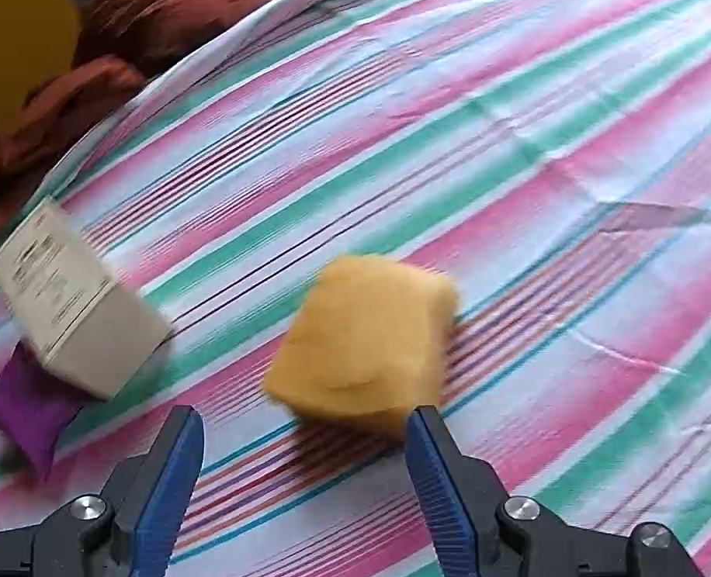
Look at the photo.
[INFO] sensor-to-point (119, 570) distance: 6.1 centimeters.
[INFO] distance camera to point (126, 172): 29.2 centimeters.
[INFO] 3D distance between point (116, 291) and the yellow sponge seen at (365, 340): 10.7 centimeters.
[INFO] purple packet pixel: (31, 410)
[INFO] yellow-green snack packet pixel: No yellow-green snack packet in this image.
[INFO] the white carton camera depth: 18.3 centimeters.
